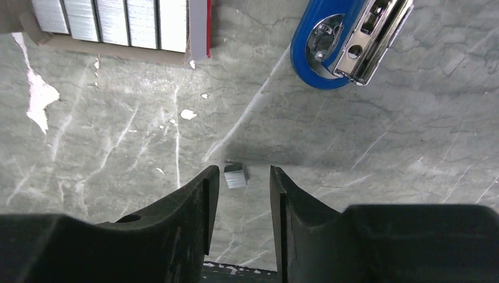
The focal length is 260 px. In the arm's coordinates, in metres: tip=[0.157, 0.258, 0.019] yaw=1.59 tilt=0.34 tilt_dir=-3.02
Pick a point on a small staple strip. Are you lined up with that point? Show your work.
Small staple strip: at (235, 176)
Where the gripper would land: (245, 159)
Offset right in the image ≈ -0.006 m
Offset up in the image ≈ -0.010 m
Image right, in the arm's axes = (cos(yaw), sin(yaw)) = (cos(1.59), sin(1.59)) = (-0.019, 1.000)
Image up, in the arm's axes = (-sin(yaw), cos(yaw)) = (-1.000, -0.019)
Move = offset right × image right + offset up × image up = -0.006 × (-0.019, 1.000) + (-0.010) × (-1.000, -0.019) = (0.010, -0.006) m
Target = tip + move = (0.157, 0.258) + (0.010, -0.006) = (0.167, 0.252) m
Length of the move = √(0.010² + (-0.006)²) = 0.012 m
Lined up (within 0.02 m)? 0.012 < 0.02, so yes
